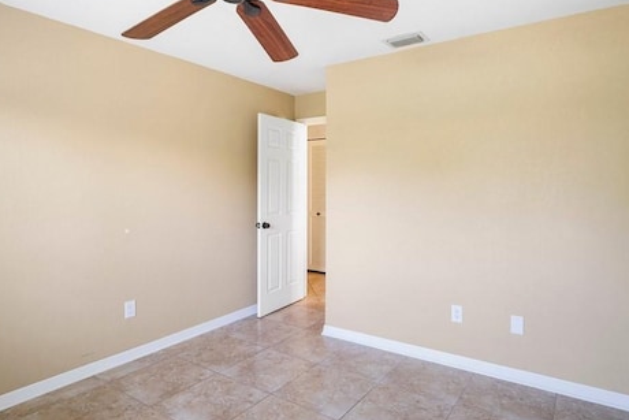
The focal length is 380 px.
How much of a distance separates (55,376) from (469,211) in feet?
9.70

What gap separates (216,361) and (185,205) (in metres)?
1.29

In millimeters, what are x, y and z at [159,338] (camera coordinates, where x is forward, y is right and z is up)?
(3151, -1239, -1028)

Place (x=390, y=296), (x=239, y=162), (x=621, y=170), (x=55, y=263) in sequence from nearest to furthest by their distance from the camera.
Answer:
(x=621, y=170) < (x=55, y=263) < (x=390, y=296) < (x=239, y=162)

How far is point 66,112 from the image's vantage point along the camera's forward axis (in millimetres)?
2541

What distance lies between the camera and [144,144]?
298 cm

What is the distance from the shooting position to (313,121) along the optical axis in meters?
4.35

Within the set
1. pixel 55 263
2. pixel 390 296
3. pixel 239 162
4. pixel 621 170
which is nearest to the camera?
pixel 621 170

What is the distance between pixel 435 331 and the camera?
2805 millimetres

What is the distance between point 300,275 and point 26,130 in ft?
9.33

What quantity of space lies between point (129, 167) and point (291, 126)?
1776 mm

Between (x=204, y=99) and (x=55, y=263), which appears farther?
(x=204, y=99)

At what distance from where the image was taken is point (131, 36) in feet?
5.62

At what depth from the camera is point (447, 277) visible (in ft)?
8.92

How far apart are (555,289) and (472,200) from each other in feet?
2.46

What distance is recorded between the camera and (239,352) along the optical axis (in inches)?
120

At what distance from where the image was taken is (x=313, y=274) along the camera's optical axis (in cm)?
588

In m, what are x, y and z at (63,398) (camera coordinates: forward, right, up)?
(2.45, -1.53, -1.15)

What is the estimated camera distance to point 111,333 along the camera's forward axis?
2.85m

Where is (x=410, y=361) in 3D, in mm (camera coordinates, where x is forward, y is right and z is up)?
(2840, 732, -1133)

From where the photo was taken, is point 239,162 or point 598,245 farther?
point 239,162

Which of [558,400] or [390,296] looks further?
[390,296]

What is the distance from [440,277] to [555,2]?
189 centimetres
